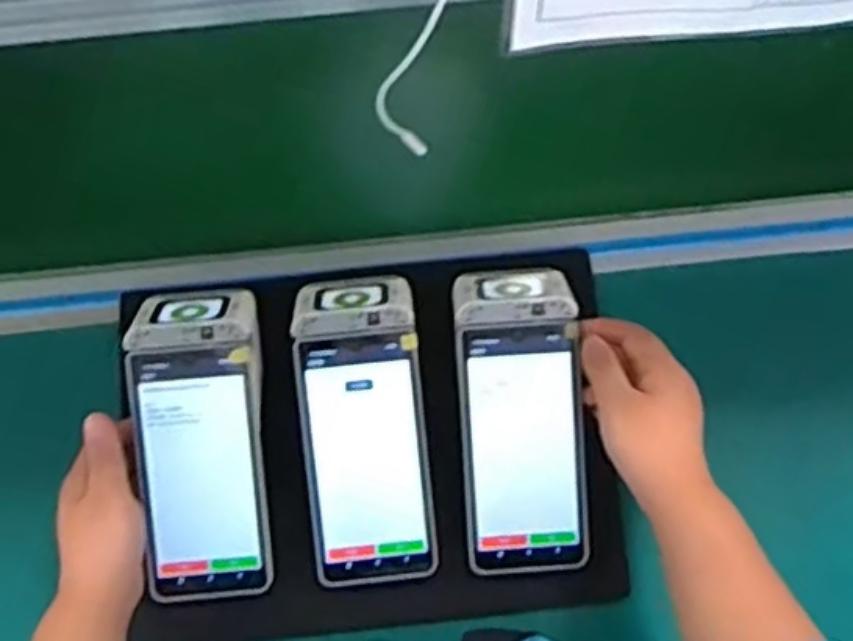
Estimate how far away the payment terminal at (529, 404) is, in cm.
63.6
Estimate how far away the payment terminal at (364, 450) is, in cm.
63.0
